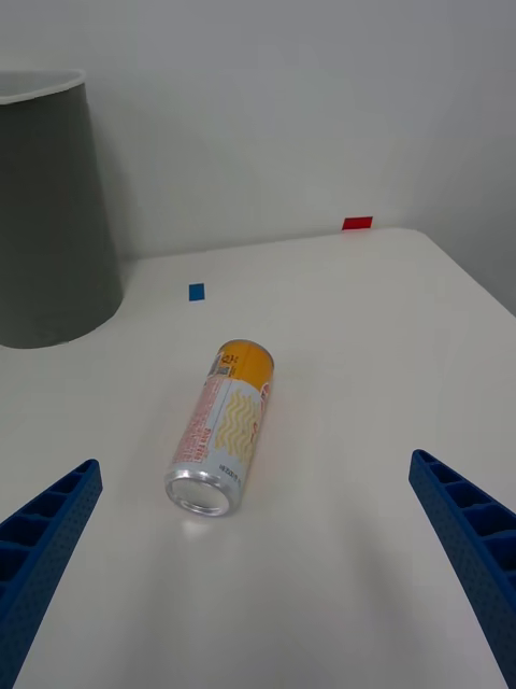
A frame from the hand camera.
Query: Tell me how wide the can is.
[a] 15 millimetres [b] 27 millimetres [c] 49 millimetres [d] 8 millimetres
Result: c
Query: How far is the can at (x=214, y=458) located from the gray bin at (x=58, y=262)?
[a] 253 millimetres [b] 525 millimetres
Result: a
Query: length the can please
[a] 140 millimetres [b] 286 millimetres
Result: a
